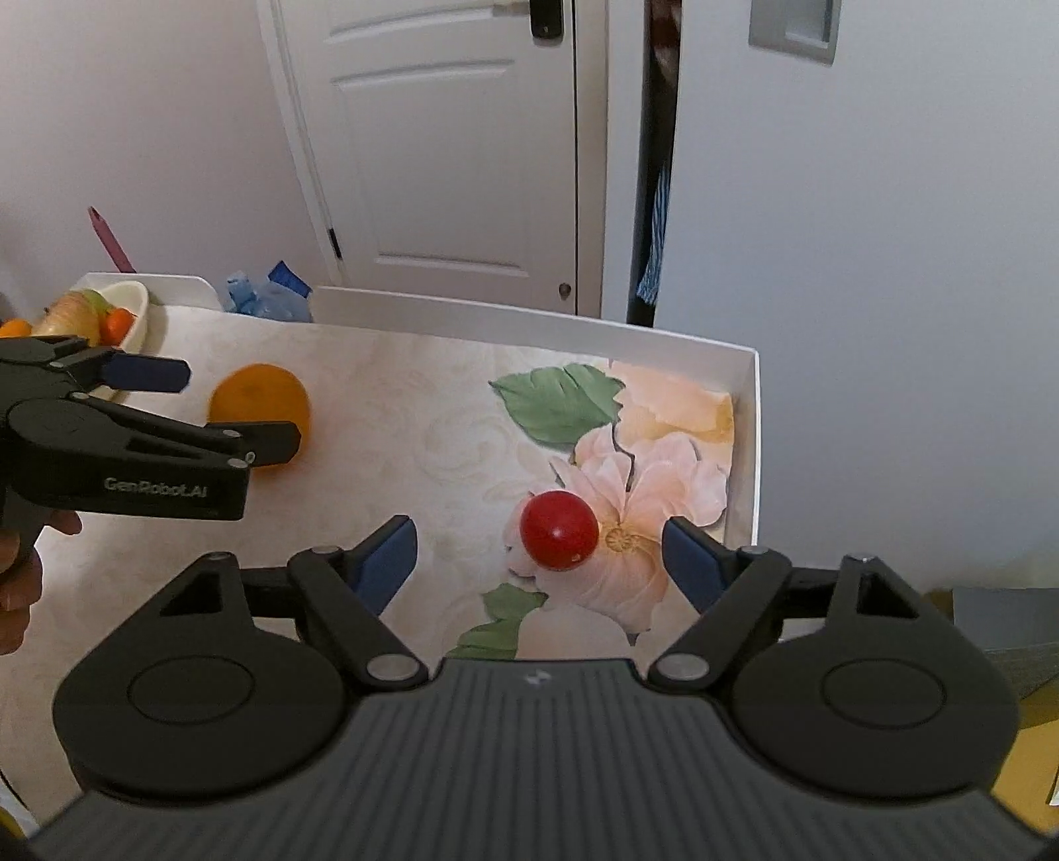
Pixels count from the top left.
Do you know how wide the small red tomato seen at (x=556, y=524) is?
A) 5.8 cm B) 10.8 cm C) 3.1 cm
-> C
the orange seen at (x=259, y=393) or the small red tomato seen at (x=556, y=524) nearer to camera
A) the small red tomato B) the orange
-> A
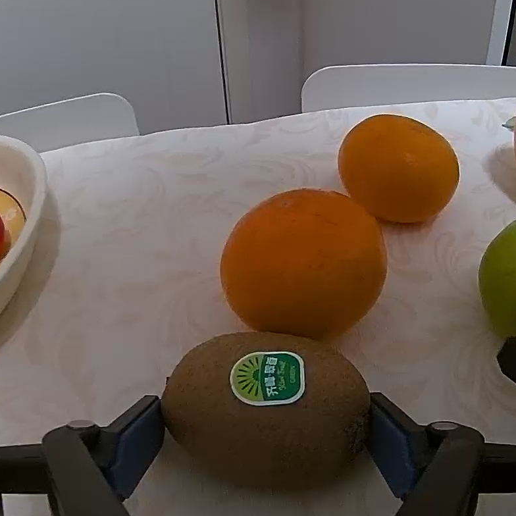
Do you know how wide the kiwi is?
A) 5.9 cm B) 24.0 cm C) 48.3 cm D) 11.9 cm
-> A
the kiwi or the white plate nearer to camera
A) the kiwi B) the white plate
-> A
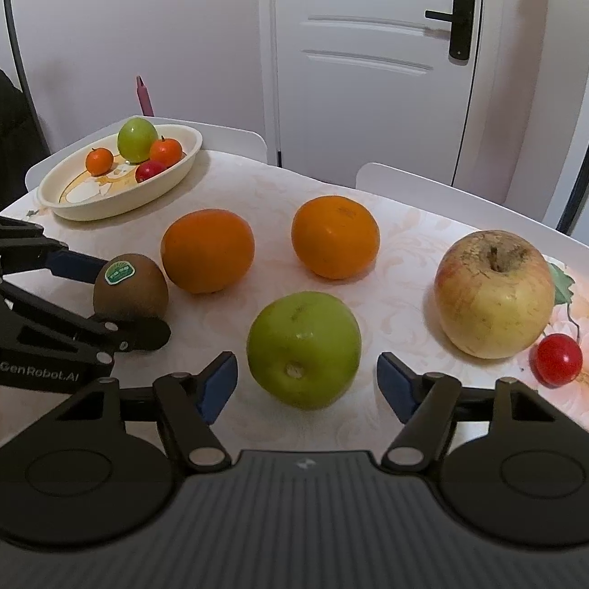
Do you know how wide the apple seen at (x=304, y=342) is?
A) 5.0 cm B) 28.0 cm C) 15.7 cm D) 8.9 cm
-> A
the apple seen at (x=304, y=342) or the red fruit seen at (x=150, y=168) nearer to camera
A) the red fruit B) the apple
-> B
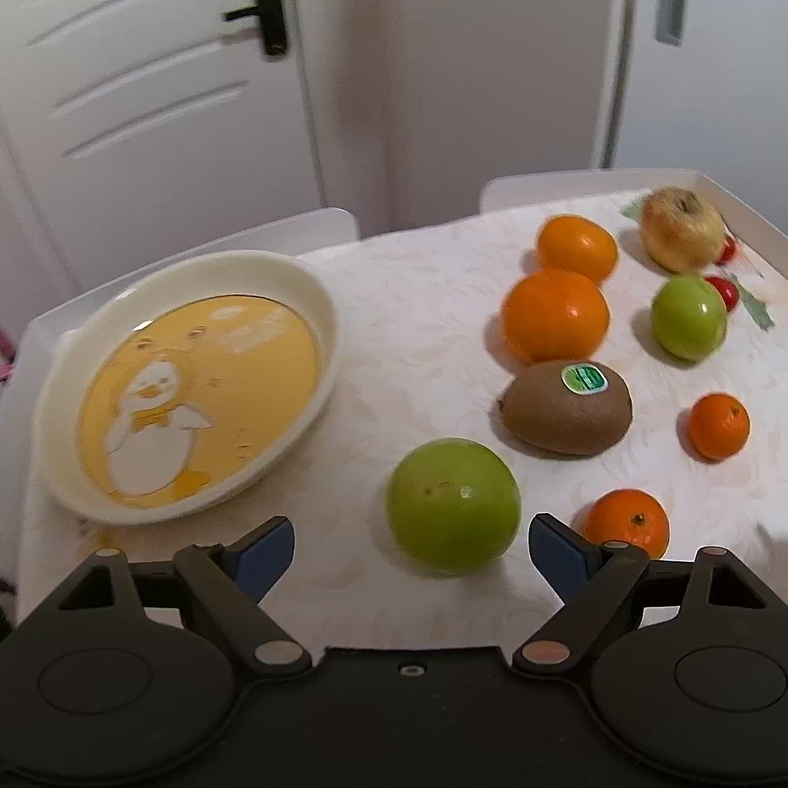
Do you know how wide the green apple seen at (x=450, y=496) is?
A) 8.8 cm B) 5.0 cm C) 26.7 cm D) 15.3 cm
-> B
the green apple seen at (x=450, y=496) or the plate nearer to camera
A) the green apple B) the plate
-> A
